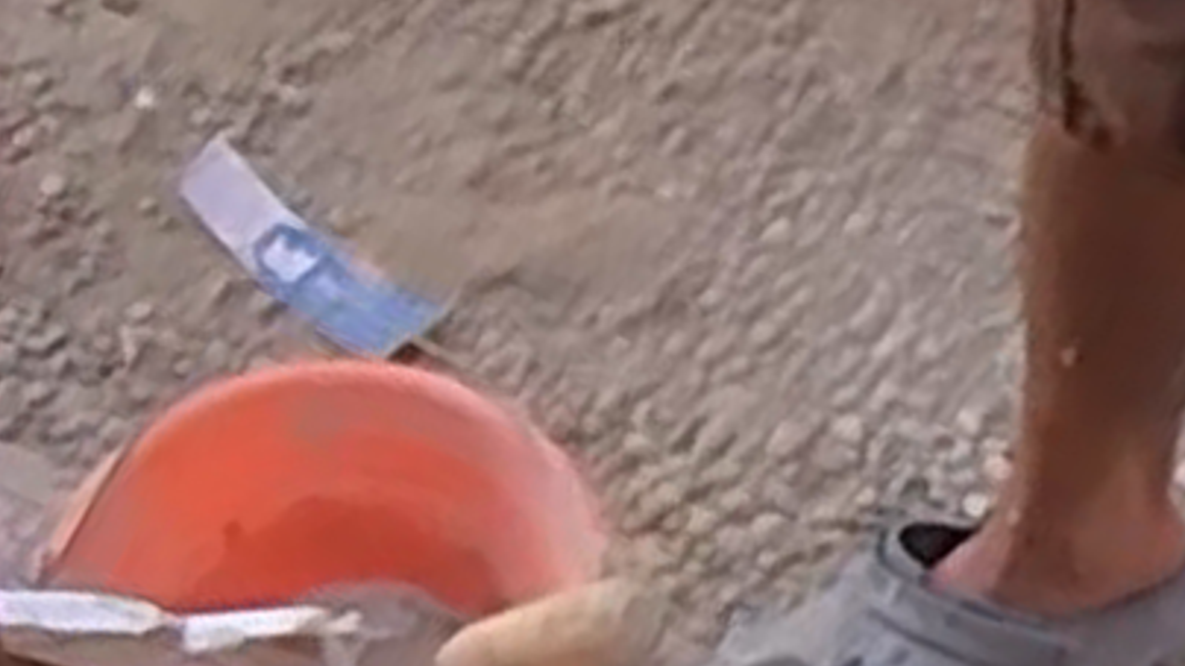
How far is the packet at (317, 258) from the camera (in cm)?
141.5
